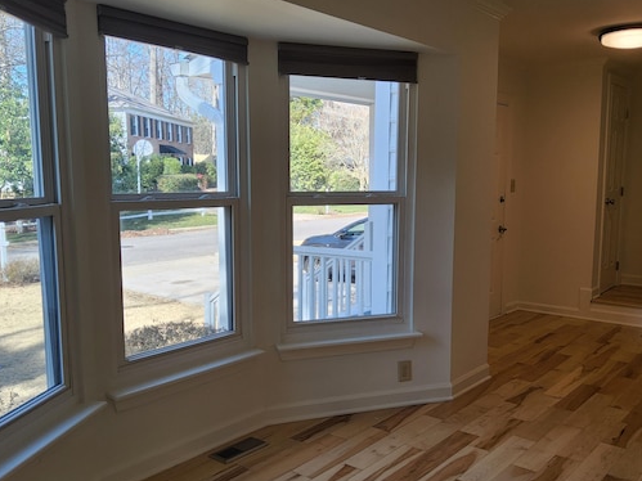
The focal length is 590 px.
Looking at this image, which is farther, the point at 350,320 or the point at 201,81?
the point at 350,320

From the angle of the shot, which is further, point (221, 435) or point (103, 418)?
point (221, 435)

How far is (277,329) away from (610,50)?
3791 mm

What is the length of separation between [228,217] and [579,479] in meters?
2.05

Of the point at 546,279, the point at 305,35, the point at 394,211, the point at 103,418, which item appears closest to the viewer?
the point at 103,418

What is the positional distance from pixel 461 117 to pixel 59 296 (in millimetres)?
2366

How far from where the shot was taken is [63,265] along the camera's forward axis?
2.32 meters

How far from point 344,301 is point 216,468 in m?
1.19

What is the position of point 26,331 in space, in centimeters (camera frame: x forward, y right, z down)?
(217, -108, 33)

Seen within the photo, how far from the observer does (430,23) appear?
319 cm

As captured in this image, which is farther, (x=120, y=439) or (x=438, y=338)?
(x=438, y=338)

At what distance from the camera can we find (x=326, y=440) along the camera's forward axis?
3018 mm

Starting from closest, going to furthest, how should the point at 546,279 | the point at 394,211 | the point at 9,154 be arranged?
the point at 9,154 → the point at 394,211 → the point at 546,279

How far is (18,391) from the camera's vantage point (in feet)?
6.95

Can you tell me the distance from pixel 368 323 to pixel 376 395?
426mm

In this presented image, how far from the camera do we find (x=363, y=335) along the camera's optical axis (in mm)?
3418

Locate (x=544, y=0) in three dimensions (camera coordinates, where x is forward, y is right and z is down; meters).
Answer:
(3.58, 1.33, -1.43)

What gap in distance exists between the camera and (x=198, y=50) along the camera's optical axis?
2.73m

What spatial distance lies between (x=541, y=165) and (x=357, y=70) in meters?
3.23

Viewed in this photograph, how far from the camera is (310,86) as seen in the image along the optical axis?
3195 millimetres

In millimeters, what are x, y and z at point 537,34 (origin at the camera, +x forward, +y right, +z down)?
(4390, 1582, -1508)

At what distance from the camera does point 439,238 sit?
3.49 meters

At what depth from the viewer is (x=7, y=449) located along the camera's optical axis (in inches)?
78.3
